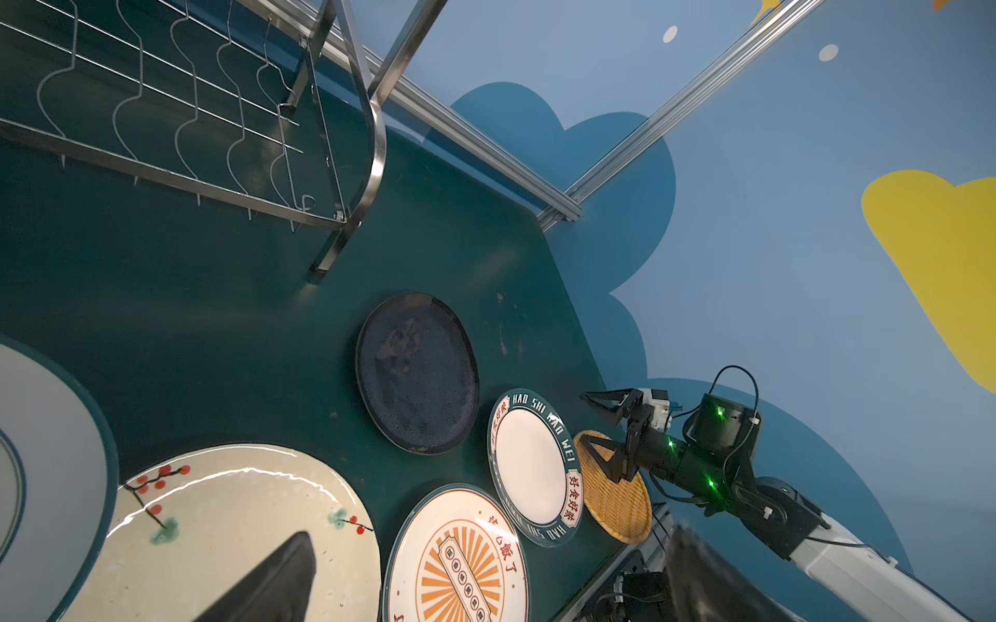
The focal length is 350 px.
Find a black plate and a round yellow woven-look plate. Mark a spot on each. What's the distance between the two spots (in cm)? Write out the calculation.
Black plate: at (416, 366), depth: about 40.1 cm
Round yellow woven-look plate: at (617, 504), depth: about 58.5 cm
Difference across the image: about 37.5 cm
Depth difference = 58.5 - 40.1 = 18.4 cm
Total distance = sqrt(difference across the image^2 + depth difference^2) = sqrt(37.5^2 + 18.4^2) = 41.8 cm
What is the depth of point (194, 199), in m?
0.31
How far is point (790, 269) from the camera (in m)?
0.65
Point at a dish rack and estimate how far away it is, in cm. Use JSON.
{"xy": [198, 102], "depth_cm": 35.1}
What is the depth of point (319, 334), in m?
0.34
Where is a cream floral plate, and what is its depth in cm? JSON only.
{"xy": [216, 506], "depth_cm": 23.1}
